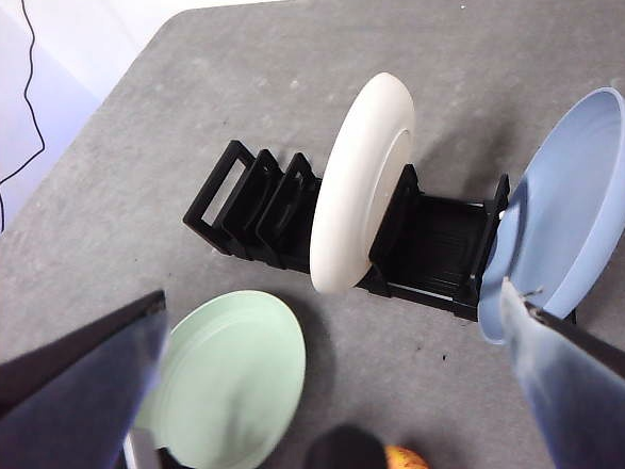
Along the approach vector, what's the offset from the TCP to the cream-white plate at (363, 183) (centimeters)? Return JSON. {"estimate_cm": 21.2}
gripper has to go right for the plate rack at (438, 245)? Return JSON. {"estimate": true}
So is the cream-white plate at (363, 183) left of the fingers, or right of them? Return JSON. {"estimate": "right"}
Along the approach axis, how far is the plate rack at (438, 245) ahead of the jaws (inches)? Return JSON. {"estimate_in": 12.8}
